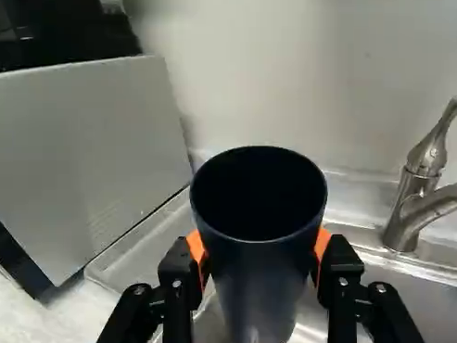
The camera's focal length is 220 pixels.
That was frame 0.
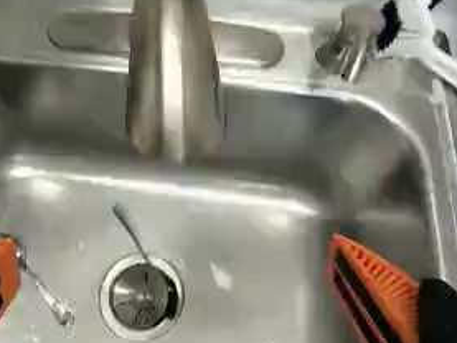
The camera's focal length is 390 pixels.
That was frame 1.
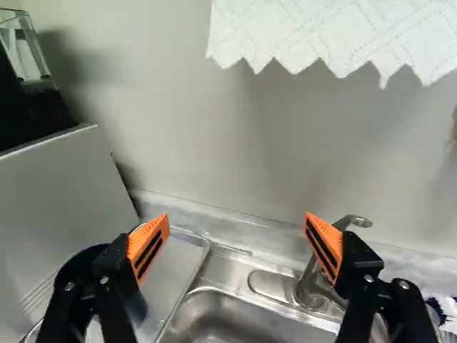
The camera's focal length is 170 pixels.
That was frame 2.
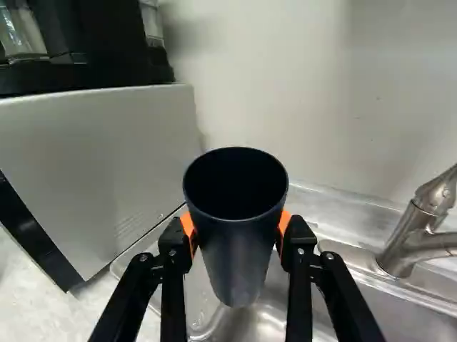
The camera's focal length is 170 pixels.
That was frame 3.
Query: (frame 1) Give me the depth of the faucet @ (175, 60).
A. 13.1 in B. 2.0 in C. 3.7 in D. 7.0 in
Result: D.
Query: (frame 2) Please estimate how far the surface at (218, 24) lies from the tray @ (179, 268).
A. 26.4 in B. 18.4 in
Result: B.
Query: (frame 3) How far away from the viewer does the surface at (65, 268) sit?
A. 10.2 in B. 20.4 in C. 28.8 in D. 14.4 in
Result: A.
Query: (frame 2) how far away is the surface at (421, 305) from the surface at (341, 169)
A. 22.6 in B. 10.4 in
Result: B.
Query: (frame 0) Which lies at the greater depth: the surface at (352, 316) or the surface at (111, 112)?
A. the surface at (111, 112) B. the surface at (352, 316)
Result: A.
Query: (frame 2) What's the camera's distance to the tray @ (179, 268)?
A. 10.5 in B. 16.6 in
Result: B.
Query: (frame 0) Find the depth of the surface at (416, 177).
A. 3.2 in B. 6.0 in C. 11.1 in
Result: C.
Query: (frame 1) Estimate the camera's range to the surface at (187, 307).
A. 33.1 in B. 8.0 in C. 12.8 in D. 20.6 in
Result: D.
